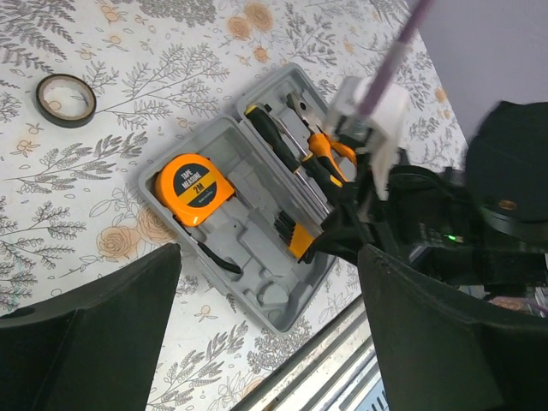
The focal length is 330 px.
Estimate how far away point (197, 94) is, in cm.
34.4
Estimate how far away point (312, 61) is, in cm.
45.0
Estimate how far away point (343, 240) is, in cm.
30.1
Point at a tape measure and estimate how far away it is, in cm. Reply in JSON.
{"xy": [193, 188], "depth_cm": 29.3}
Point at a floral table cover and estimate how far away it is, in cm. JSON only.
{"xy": [166, 64], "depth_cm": 33.2}
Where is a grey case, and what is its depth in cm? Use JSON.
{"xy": [276, 287], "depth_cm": 33.4}
